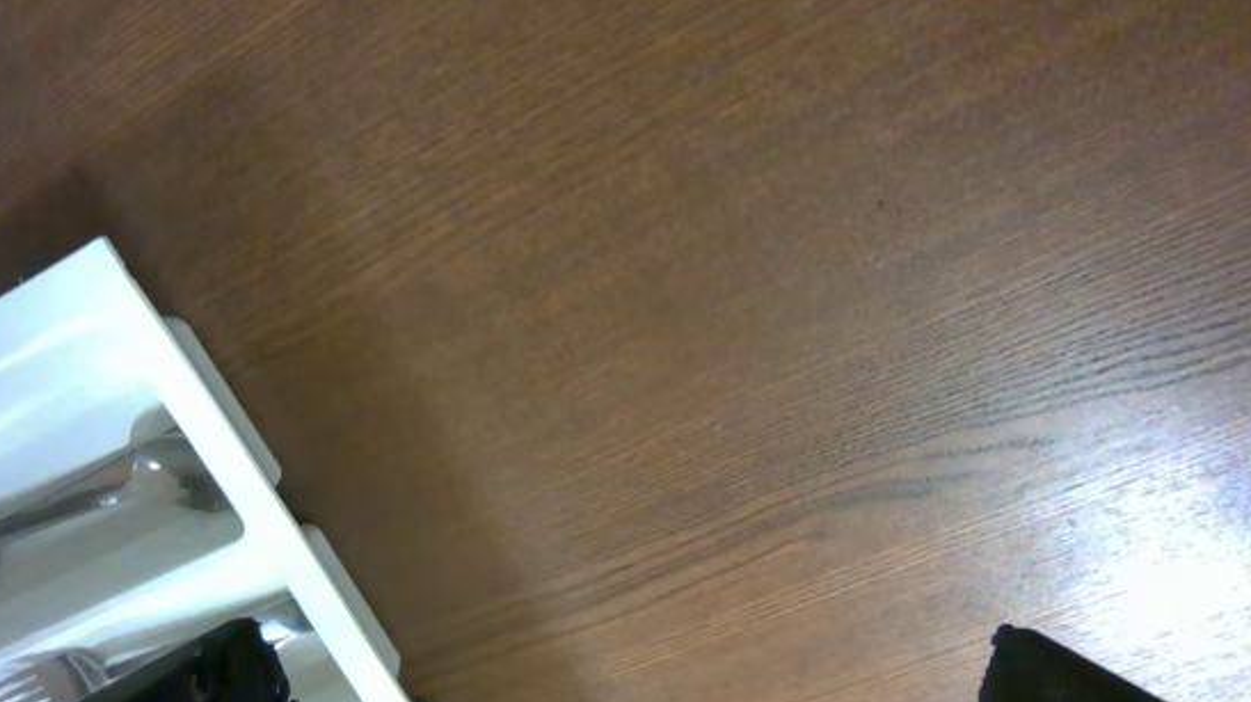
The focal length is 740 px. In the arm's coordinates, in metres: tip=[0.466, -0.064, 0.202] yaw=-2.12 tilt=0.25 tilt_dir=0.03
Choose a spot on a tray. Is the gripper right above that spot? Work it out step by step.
Tray: at (156, 344)
Spot straight below the gripper: (702, 361)
Gap right in the picture ≈ -0.211 m
Gap up in the picture ≈ 0.008 m
Picture right, in the arm's axes = (cos(yaw), sin(yaw)) = (cos(-2.12), sin(-2.12)) = (-0.522, -0.853)
Picture up, in the arm's axes = (-sin(yaw), cos(yaw)) = (0.853, -0.522)
Move = gap right × picture right + gap up × picture up = -0.211 × (-0.522, -0.853) + 0.008 × (0.853, -0.522) = (0.117, 0.176) m
Target = tip + move = (0.466, -0.064) + (0.117, 0.176) = (0.583, 0.112) m
Distance to move = √(0.117² + 0.176²) = 0.211 m
Lined up (within 0.02 m)? 0.211 ≥ 0.02, so no
